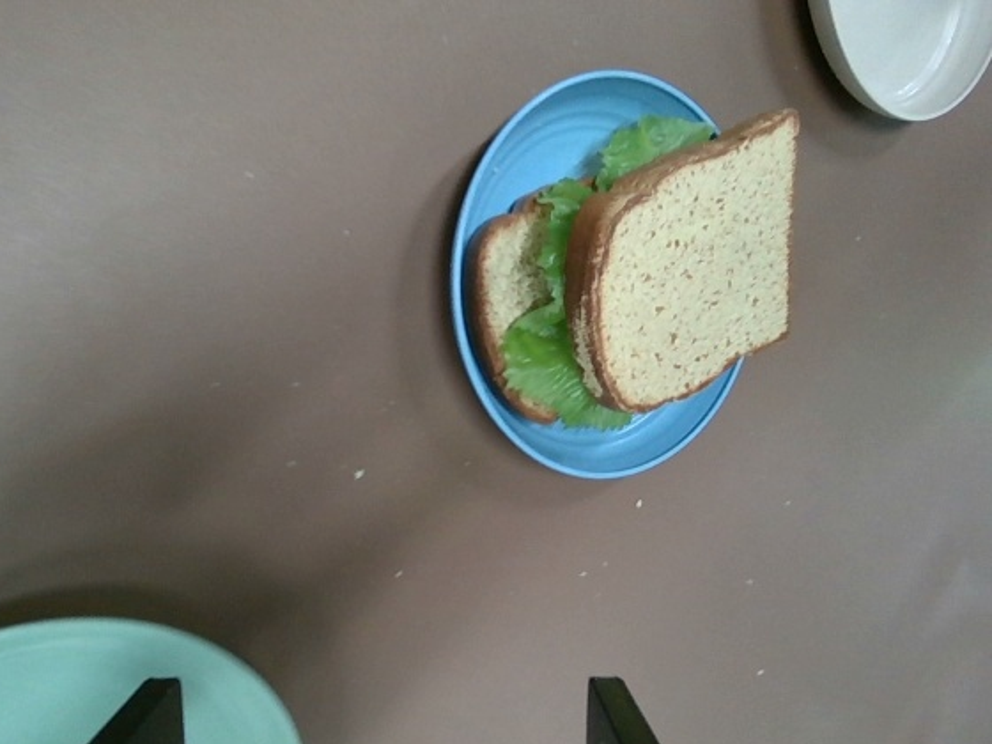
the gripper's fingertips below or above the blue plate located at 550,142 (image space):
Below.
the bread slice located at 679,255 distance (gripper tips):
227 mm.
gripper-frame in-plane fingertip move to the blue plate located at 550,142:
67 mm right, then 187 mm up.
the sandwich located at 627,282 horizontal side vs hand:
Right.
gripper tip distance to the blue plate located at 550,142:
269 mm.
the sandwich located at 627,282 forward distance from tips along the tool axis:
132 mm.
